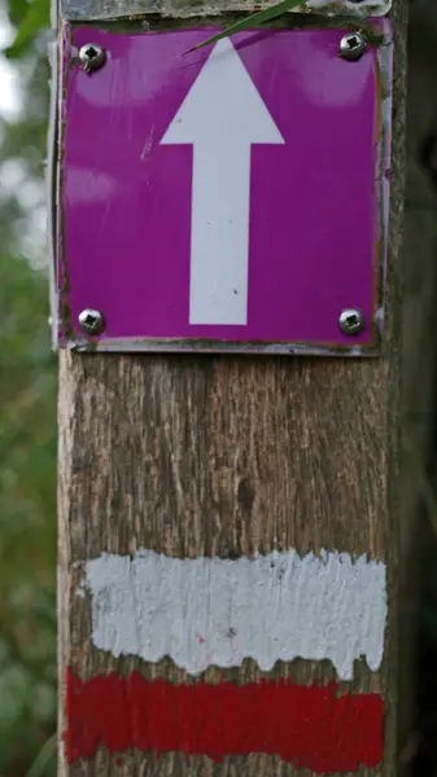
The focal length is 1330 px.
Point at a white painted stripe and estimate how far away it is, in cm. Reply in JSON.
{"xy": [240, 608], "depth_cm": 39.9}
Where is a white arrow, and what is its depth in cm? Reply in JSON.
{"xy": [221, 181], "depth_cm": 38.7}
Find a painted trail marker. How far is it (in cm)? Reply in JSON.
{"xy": [223, 193], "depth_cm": 38.7}
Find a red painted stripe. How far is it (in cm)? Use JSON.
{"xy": [226, 720], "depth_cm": 40.1}
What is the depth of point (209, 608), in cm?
40.0
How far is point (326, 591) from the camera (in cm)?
39.8
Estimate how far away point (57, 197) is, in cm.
39.9
